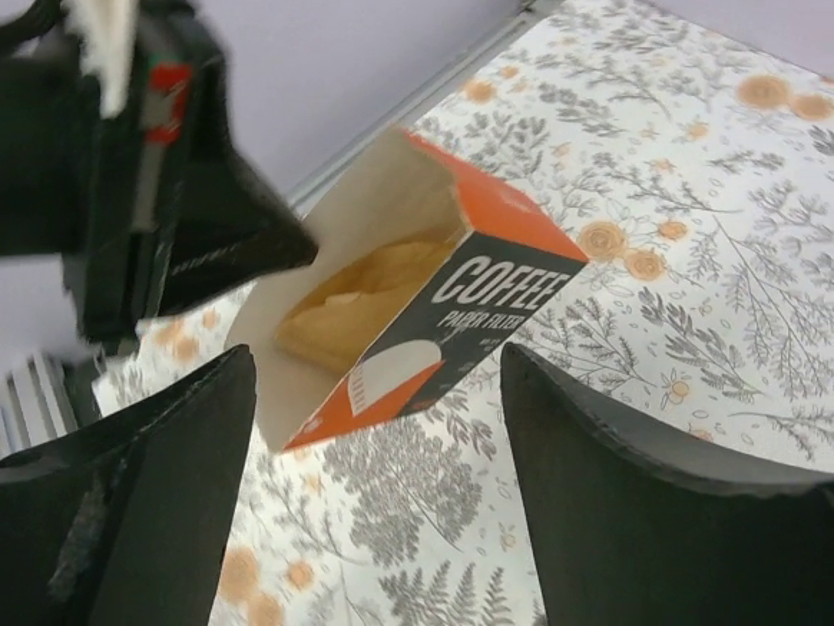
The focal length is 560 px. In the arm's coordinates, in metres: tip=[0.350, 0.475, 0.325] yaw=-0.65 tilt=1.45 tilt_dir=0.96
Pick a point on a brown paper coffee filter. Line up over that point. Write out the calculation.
Brown paper coffee filter: at (333, 325)
Where the gripper would land: (521, 536)
Error right in the image ≈ -0.046 m
Error up in the image ≈ 0.057 m
Image right, in the arm's axes = (cos(yaw), sin(yaw)) = (cos(-0.65), sin(-0.65)) = (0.796, -0.605)
Image up, in the arm's axes = (-sin(yaw), cos(yaw)) = (0.605, 0.796)
Move = error right × image right + error up × image up = -0.046 × (0.796, -0.605) + 0.057 × (0.605, 0.796) = (-0.002, 0.073) m
Target = tip + move = (0.350, 0.475) + (-0.002, 0.073) = (0.348, 0.548) m
Length of the move = √((-0.002)² + 0.073²) = 0.073 m
Already lined up (within 0.02 m)? 0.073 ≥ 0.02, so no
